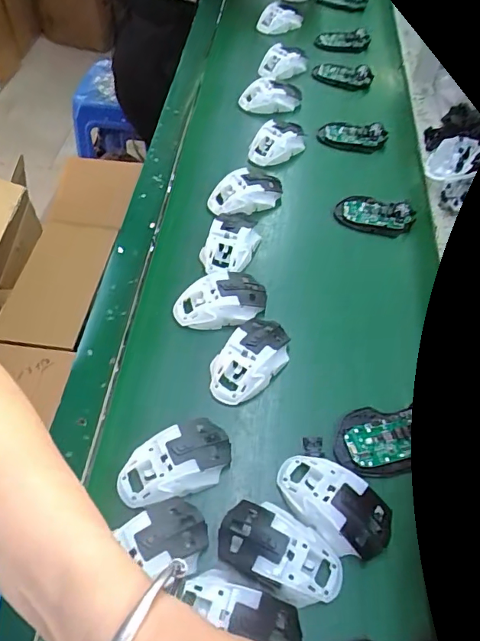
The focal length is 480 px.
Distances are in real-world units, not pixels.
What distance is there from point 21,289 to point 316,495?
40.99 inches

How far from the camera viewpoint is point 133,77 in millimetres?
1271

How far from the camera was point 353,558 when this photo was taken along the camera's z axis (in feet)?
1.475

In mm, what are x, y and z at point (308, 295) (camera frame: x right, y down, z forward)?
(97, -35, 673)

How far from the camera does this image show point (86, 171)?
43.98 inches

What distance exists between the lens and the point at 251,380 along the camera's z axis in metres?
0.525

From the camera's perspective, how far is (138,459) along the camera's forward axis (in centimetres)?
46.6

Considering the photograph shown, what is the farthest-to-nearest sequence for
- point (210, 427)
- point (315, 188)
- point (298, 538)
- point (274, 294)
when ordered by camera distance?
point (315, 188) > point (274, 294) > point (210, 427) > point (298, 538)

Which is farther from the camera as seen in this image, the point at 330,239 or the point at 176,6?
the point at 176,6

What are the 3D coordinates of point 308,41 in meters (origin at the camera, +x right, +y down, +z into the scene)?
(0.141, -0.573, 0.978)

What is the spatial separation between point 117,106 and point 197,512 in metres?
1.159

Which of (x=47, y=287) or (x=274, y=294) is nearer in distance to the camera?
(x=274, y=294)

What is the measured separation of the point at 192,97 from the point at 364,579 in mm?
796

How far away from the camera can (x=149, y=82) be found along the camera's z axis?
4.157 ft

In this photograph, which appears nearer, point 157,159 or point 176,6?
point 157,159

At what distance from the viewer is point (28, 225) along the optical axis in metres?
1.361

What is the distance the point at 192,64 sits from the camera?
37.40 inches

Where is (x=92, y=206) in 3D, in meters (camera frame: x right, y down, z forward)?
(-0.348, -0.267, 1.117)

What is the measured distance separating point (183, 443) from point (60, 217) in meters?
0.845

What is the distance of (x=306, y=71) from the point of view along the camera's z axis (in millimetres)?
914

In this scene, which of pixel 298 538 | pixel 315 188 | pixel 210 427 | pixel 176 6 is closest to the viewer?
pixel 298 538

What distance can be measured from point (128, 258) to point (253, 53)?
0.542m

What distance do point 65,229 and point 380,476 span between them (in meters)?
0.945
